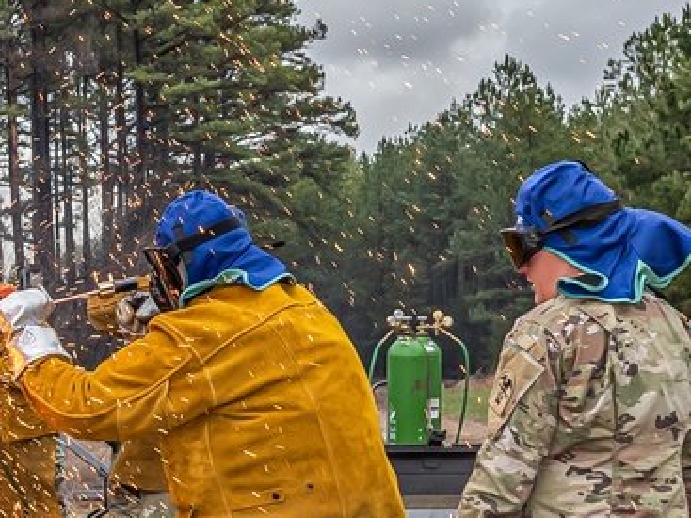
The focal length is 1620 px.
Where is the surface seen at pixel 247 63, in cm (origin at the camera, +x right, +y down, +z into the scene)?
(-220, -437, 3652)

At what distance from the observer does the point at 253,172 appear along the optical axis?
123 ft

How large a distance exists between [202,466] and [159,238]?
2.22 feet

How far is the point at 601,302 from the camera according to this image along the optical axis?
4.35 metres

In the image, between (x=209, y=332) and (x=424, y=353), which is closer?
(x=209, y=332)

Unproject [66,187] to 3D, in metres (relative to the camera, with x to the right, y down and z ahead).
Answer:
(-6.97, -1.82, 40.31)

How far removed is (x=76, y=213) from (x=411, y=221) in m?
26.7

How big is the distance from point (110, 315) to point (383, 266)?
57893 mm

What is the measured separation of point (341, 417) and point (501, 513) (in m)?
0.50

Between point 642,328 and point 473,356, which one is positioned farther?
point 473,356

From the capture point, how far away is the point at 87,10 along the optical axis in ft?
127

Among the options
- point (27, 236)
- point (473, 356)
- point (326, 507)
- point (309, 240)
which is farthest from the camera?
point (473, 356)

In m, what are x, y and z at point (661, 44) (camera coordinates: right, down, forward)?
(7.96, -5.43, 43.32)

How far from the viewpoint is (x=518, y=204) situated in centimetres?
444

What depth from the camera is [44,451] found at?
449 inches

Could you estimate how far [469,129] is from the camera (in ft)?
217

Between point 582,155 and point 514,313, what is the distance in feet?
38.3

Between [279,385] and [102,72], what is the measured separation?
34428 millimetres

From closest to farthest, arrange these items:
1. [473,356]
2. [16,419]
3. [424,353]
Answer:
[16,419], [424,353], [473,356]

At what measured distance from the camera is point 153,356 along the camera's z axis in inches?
167

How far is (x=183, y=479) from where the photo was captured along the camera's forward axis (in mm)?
4343

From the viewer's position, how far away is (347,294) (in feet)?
190

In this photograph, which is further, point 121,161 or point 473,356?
point 473,356
